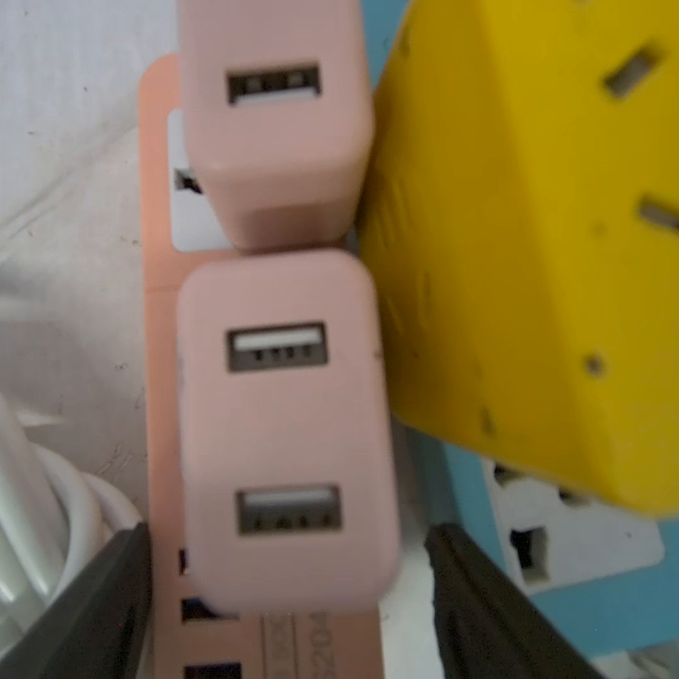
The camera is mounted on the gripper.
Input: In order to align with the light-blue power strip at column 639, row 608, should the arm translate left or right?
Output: Right.
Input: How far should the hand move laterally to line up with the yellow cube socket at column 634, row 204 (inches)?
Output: Right: 1.4 in.
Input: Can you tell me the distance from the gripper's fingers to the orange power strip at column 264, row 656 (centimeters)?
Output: 1.9 cm.
